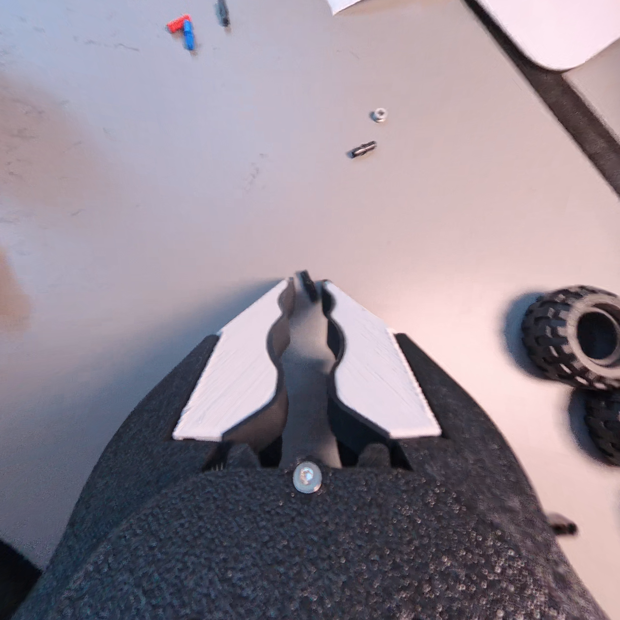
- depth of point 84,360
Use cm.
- I'd estimate 14.1 centimetres.
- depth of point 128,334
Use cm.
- I'd estimate 14.4 centimetres.
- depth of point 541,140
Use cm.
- I'd estimate 18.0 centimetres.
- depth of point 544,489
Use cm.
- I'd estimate 14.7 centimetres.
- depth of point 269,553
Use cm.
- I'd estimate 4.2 centimetres.
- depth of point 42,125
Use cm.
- I'd estimate 15.6 centimetres.
